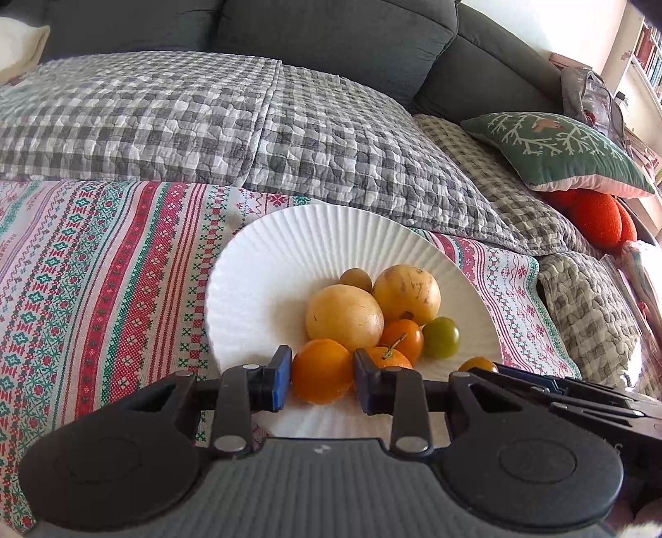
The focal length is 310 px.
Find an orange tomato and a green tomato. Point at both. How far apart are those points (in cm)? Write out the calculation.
Orange tomato: pixel (410, 346), depth: about 18.7 cm
Green tomato: pixel (440, 333), depth: about 19.6 cm
Offset across the image: about 2.5 cm
Depth offset = 19.6 - 18.7 = 0.9 cm
Distance = sqrt(offset across the image^2 + depth offset^2) = sqrt(2.5^2 + 0.9^2) = 2.7 cm
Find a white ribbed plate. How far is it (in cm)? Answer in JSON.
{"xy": [265, 277], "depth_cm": 20.1}
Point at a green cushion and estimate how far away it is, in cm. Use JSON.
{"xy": [555, 152], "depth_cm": 39.2}
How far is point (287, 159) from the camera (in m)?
0.30
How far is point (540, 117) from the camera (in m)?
0.45
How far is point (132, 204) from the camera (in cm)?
23.2
